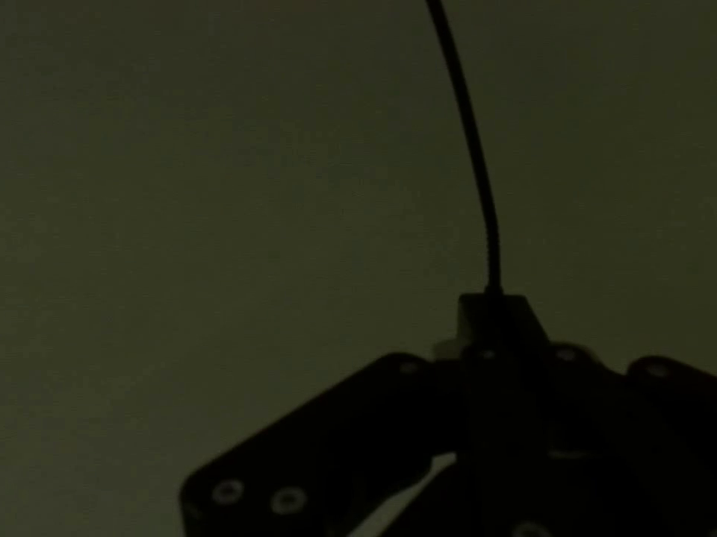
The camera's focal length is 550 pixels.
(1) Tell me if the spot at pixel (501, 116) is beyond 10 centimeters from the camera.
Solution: yes
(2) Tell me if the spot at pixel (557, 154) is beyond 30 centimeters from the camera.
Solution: no
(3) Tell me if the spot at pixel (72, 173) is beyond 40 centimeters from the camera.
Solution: no
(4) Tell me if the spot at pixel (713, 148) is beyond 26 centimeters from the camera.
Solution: no
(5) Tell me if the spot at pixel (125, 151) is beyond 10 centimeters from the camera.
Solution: yes
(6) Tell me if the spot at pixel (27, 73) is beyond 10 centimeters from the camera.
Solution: yes
